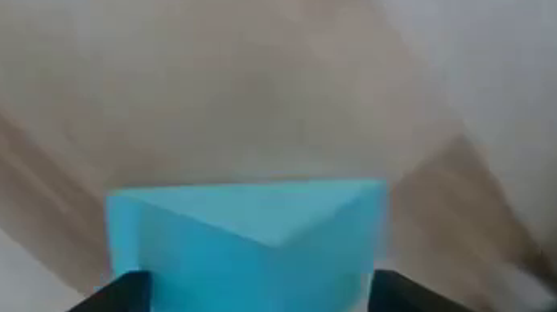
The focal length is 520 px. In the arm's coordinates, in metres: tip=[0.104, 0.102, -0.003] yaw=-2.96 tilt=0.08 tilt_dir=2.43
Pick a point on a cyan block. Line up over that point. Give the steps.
Cyan block: pixel (258, 251)
Going straight down, the gripper lands at: (262, 293)
Offset right in the picture ≈ -0.003 m
Offset up in the picture ≈ 0.014 m
Picture right, in the arm's axes = (cos(yaw), sin(yaw)) = (cos(-2.96), sin(-2.96)) = (-0.984, -0.181)
Picture up, in the arm's axes = (-sin(yaw), cos(yaw)) = (0.181, -0.984)
Move = offset right · picture right + offset up · picture up = -0.003 · (-0.984, -0.181) + 0.014 · (0.181, -0.984) = (0.005, -0.013) m
New position = tip + move = (0.104, 0.102) + (0.005, -0.013) = (0.109, 0.089) m
Distance to move = √(0.005² + (-0.013)²) = 0.014 m
Already lined up (within 0.02 m)? 0.014 < 0.02, so yes
